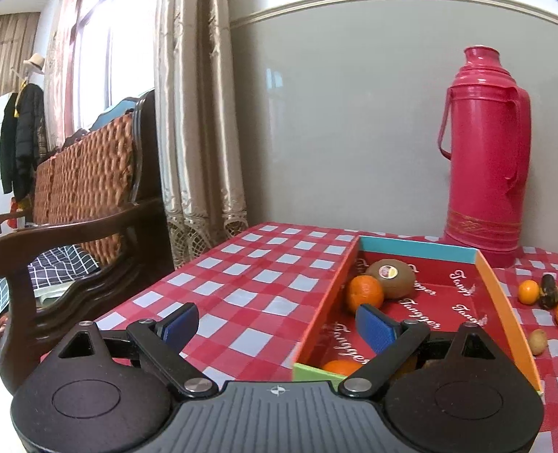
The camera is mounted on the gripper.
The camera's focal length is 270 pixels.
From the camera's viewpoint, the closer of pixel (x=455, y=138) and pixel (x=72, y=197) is pixel (x=455, y=138).
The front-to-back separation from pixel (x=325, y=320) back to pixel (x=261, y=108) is 41.1 centimeters.
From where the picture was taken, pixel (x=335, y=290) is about 24.0 centimeters away.
